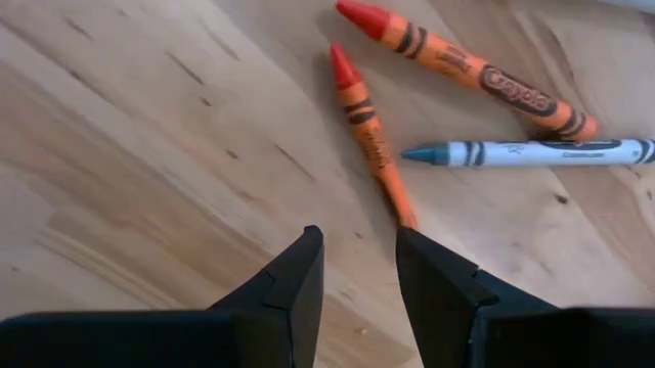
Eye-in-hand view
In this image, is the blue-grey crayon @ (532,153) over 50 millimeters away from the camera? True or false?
true
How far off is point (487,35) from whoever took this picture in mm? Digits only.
100
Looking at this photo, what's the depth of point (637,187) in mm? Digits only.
129
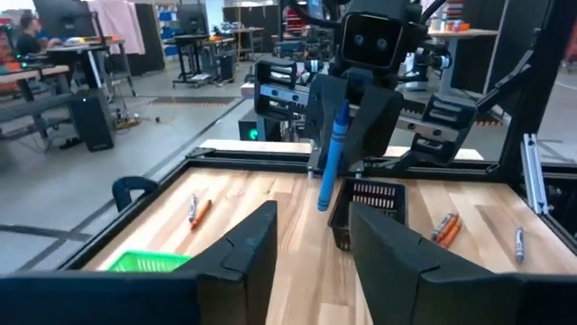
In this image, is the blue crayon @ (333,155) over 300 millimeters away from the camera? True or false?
false
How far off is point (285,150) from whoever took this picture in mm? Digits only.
793
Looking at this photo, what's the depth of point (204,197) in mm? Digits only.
615
